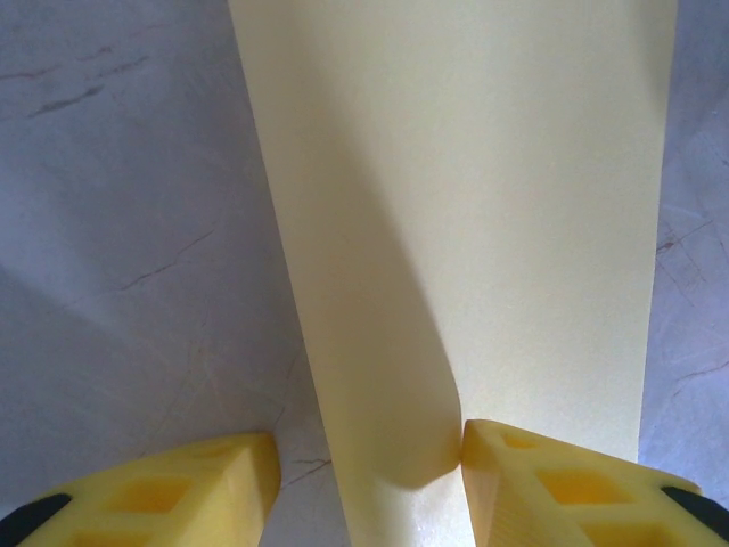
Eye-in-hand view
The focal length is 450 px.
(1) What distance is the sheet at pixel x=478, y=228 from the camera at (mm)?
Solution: 88 millimeters
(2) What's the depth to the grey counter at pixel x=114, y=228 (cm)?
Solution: 7 centimeters
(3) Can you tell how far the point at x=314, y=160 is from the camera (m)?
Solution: 0.07 meters
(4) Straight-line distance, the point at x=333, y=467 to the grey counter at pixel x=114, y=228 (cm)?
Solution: 7 centimeters
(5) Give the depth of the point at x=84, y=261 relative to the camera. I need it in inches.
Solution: 3 inches
